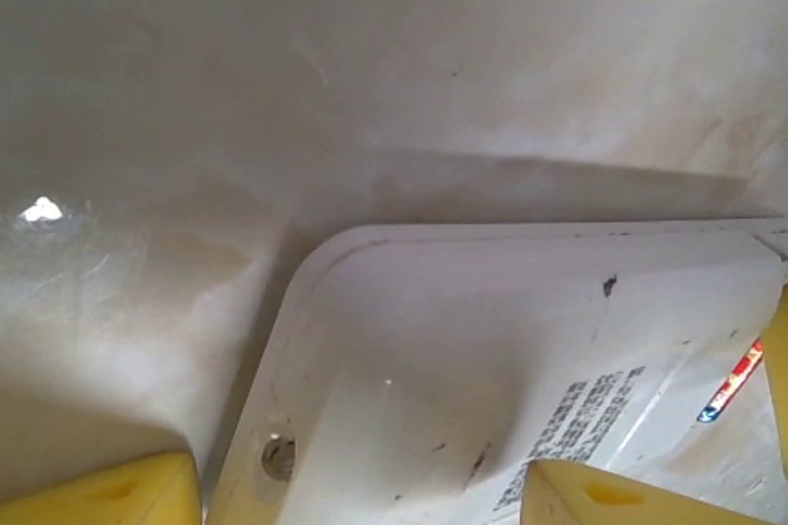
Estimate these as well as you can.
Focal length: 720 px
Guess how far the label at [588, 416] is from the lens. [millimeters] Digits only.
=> 105
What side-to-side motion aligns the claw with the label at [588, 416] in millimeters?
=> 33 to the right
